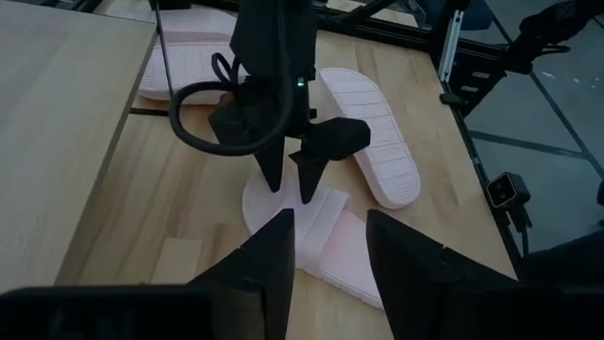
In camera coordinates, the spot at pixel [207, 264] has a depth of 35 cm.
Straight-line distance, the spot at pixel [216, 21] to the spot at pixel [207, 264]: 40 cm.
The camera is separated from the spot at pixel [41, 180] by 22 cm.
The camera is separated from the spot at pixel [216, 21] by 52 cm.
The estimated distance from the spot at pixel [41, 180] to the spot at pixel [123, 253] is 15 cm.
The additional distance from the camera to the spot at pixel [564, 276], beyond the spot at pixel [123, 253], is 9 cm.
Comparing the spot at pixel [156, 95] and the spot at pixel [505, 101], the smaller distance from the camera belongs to the spot at pixel [156, 95].
